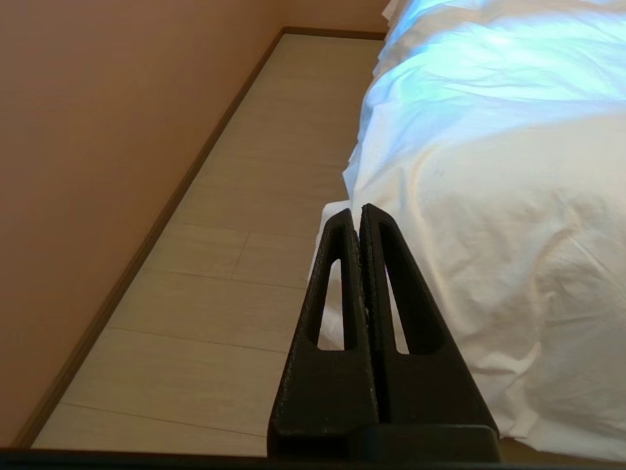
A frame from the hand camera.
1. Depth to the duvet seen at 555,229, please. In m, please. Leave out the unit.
0.520
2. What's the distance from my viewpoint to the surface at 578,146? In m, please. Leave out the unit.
0.571
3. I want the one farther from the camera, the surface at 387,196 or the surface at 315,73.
surface at 315,73
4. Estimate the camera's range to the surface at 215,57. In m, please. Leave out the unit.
1.533
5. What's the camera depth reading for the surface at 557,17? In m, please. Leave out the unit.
0.868
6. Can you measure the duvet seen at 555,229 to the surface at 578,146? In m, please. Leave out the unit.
0.138
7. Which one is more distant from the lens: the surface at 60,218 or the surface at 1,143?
surface at 60,218
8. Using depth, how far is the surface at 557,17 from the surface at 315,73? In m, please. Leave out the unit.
1.358
